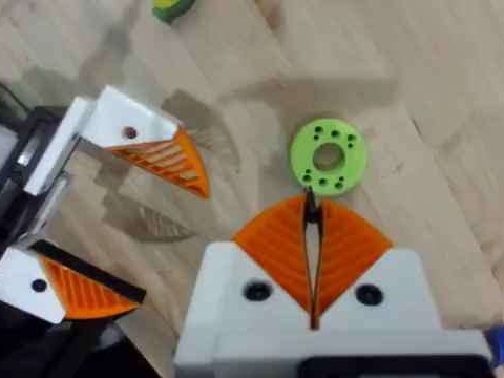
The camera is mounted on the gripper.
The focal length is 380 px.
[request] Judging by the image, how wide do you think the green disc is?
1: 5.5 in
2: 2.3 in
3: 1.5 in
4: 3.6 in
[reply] 4: 3.6 in
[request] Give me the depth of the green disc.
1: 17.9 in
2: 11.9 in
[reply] 1: 17.9 in
